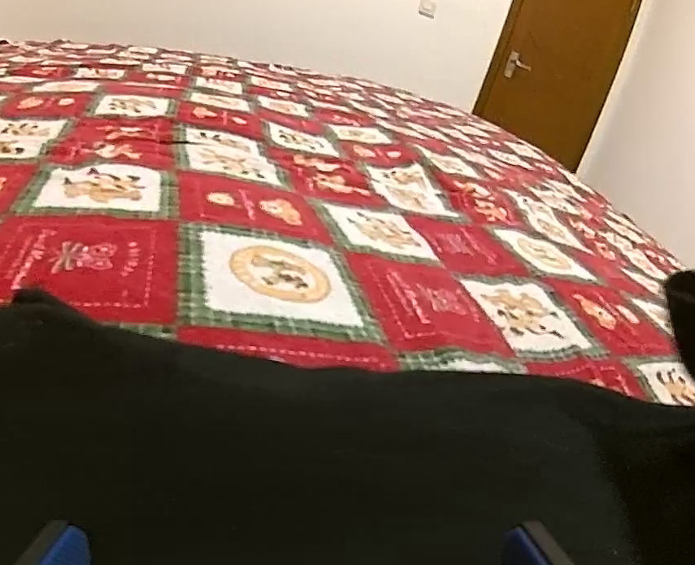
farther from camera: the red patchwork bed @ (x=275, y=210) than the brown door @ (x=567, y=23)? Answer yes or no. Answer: No
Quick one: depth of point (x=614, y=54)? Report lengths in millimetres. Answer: Approx. 2606 mm
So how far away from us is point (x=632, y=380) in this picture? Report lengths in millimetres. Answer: Approx. 274 mm
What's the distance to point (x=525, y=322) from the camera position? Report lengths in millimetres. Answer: Approx. 310 mm
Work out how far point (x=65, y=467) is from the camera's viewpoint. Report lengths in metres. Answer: Approx. 0.105 m
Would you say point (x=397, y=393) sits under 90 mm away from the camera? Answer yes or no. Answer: No
